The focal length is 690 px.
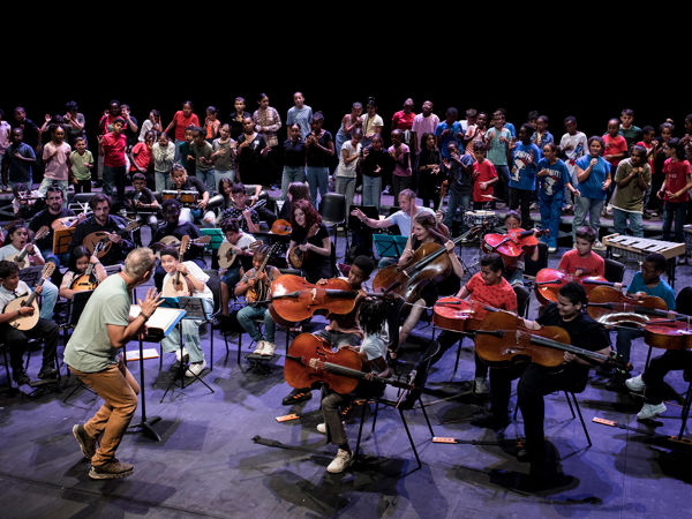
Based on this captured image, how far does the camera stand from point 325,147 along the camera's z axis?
1141 centimetres

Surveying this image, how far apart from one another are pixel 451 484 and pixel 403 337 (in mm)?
2252

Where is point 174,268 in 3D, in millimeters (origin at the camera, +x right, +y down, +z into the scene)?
(-1686, 85, 6860)

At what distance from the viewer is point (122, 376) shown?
4884 millimetres

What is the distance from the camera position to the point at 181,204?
418 inches

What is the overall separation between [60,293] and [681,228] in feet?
27.7

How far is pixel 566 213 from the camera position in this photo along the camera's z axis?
12.2 metres

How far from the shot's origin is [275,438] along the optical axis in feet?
18.0

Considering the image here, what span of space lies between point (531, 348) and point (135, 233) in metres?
7.08

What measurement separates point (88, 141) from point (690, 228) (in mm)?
12680

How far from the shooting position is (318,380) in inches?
198

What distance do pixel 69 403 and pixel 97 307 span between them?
1.78 meters

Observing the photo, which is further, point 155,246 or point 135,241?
point 135,241

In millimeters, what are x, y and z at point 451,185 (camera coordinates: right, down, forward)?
(1690, -1191, 11054)

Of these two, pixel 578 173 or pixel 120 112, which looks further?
pixel 120 112

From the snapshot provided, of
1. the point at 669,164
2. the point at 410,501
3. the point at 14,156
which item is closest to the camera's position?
the point at 410,501

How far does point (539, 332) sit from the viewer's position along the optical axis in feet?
16.2

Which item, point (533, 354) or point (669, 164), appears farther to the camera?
point (669, 164)

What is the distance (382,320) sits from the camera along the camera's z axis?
5.14 meters

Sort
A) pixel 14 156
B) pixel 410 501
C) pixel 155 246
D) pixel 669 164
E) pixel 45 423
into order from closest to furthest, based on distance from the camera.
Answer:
pixel 410 501, pixel 45 423, pixel 155 246, pixel 669 164, pixel 14 156

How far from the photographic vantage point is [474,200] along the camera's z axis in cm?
1092

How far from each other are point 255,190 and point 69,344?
700 centimetres

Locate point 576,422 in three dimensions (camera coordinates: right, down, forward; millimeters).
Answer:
(1891, 1341, 5655)
